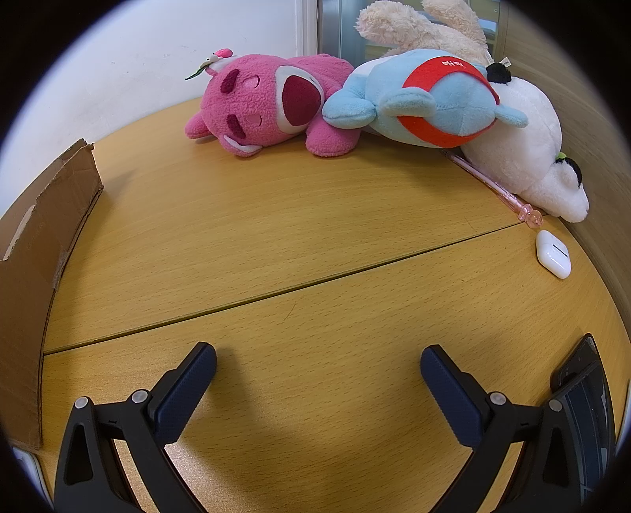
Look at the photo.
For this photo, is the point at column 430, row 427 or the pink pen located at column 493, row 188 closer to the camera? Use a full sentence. In the depth comparison of the point at column 430, row 427 and the pink pen located at column 493, row 188, the closer one is the point at column 430, row 427.
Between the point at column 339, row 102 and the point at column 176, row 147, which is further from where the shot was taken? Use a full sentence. Of the pair the point at column 176, row 147 and the point at column 339, row 102, the one farther out is the point at column 176, row 147.
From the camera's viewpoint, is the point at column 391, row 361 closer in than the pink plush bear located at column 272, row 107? yes
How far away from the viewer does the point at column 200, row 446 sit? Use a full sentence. The picture puts the point at column 200, row 446 at a depth of 85 millimetres.
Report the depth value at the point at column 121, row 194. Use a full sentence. The z-distance from the camera to the point at column 121, row 194 is 215 millimetres.
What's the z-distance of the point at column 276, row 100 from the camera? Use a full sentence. The point at column 276, row 100 sits 189 millimetres from the camera.
